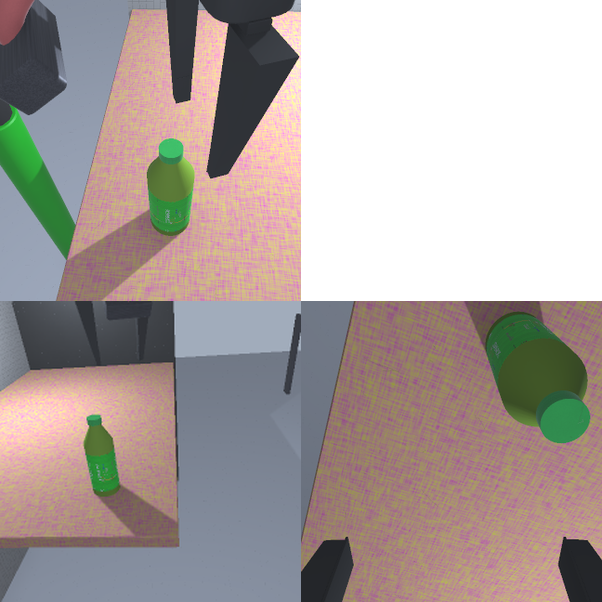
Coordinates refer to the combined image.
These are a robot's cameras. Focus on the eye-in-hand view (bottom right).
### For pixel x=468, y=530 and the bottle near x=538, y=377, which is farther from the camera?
pixel x=468, y=530

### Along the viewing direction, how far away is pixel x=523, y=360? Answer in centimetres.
24.7 cm

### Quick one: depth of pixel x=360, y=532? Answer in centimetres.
50.6 cm

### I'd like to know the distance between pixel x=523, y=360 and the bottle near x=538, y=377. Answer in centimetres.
2.0 cm

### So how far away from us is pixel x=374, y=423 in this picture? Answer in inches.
16.5 in

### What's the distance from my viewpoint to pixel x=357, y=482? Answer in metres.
0.462 m

